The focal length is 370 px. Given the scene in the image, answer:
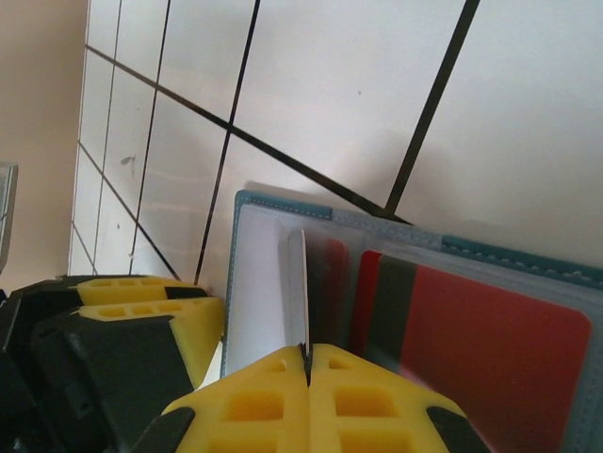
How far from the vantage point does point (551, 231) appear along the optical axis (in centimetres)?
8.3

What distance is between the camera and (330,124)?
0.131 meters

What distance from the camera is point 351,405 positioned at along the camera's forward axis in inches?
2.77

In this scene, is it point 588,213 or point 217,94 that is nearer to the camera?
point 588,213

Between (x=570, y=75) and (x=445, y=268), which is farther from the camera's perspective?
(x=445, y=268)

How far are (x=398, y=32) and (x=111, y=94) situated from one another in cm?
29.1

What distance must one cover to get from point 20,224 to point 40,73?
197 mm

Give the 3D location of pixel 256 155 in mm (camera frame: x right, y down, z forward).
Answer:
(-20, -33, 164)

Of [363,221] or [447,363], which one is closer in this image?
[447,363]

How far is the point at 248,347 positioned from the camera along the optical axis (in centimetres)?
16.4

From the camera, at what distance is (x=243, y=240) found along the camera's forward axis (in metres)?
0.166

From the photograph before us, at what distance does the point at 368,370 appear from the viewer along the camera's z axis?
7.6cm

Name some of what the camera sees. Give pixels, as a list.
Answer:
- thin card (298, 283)

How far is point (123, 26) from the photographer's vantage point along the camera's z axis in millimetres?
291

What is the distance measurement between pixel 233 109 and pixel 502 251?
0.442 feet

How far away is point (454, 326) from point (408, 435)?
48mm

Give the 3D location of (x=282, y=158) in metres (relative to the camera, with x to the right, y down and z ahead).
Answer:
(-0.008, -0.029, 0.152)

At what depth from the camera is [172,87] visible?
226mm
